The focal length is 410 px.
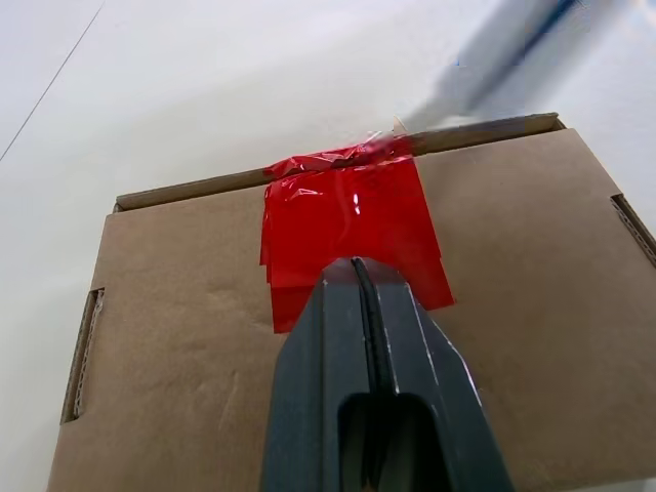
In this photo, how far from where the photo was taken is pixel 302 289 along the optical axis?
10.5 cm

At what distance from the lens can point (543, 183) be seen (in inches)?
4.53

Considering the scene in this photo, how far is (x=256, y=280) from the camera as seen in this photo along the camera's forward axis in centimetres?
10.8

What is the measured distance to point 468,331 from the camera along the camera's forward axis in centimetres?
9.4

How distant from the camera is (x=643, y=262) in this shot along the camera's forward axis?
0.323 feet

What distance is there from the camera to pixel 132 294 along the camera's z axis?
0.110 metres

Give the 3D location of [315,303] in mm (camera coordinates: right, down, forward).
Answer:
(-2, 10, 69)

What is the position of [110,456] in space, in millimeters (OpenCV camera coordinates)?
(-48, 47, 90)

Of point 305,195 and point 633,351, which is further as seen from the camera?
point 305,195

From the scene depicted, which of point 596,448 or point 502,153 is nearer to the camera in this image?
point 596,448

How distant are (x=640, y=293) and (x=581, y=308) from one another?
0.046ft

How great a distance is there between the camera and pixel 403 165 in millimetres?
118

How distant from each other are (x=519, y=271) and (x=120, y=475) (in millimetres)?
105

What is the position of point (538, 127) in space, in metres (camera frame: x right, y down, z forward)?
(0.074, -0.042, 0.139)

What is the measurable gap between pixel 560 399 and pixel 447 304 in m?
0.030

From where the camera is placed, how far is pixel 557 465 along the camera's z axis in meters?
0.082

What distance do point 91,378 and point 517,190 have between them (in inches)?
4.87

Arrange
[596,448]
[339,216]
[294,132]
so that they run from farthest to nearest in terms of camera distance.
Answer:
1. [294,132]
2. [339,216]
3. [596,448]

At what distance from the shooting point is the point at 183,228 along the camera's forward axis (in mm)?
120

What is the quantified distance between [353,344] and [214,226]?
0.232 feet

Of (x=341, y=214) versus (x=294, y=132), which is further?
(x=294, y=132)

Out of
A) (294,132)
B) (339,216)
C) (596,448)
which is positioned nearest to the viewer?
(596,448)

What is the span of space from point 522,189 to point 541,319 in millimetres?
40
